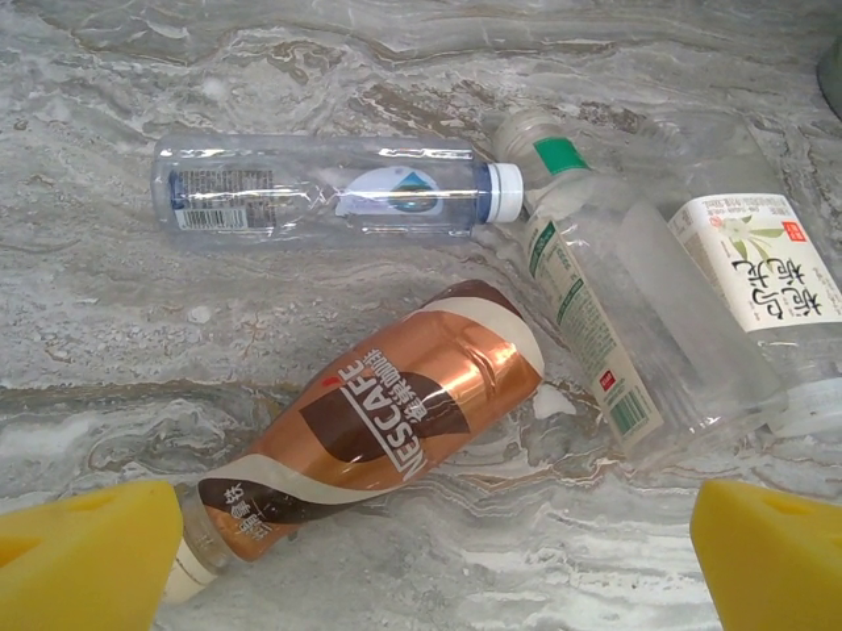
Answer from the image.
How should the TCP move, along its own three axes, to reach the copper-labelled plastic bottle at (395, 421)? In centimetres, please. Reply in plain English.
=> The fingertips will meet the copper-labelled plastic bottle at (395, 421) after a gripper-frame move of 1.4cm left, 4.1cm down and 8.1cm forward.
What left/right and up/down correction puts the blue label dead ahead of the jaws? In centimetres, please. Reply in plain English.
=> Aiming the tool tip at the blue label without moving forward requires 1.9cm left and 1.7cm up.
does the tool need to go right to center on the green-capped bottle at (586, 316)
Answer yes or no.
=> yes
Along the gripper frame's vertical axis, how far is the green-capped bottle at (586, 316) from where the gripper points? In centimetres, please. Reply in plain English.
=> The up/down move of the end effector in its own frame that lines it up with the green-capped bottle at (586, 316) is 2.9cm down.
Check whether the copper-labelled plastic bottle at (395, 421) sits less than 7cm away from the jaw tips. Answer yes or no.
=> no
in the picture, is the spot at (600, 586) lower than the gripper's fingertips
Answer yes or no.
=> Yes.
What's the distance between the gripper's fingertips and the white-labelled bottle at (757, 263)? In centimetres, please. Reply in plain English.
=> The distance from the fingertips to the white-labelled bottle at (757, 263) is 24.0cm.
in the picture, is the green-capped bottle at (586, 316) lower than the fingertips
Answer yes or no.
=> No.
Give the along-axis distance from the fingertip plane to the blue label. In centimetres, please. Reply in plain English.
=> The approach depth from the fingertips to the blue label is about 18.8cm.
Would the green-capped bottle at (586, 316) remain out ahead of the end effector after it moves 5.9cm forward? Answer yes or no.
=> yes
